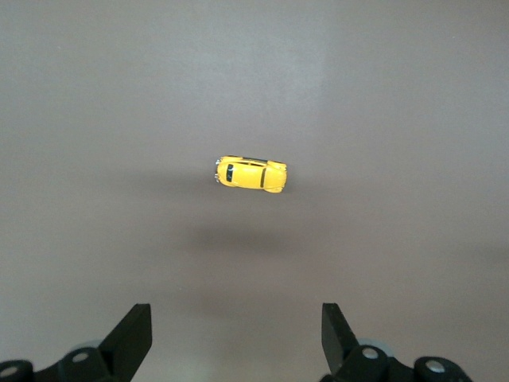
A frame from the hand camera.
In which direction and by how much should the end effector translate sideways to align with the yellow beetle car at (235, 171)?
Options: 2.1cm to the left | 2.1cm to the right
2.1cm to the left
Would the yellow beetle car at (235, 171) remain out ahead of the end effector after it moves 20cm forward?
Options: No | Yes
Yes
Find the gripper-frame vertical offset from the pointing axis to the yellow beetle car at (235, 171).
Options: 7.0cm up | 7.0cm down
7.0cm up
